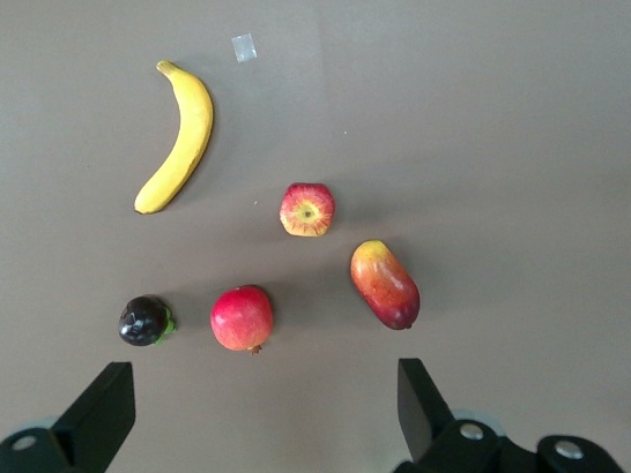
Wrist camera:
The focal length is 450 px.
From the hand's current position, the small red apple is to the right.
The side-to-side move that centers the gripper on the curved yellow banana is 12.9 centimetres left.
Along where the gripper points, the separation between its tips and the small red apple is 35.5 centimetres.
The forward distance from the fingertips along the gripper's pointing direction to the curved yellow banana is 37.9 centimetres.
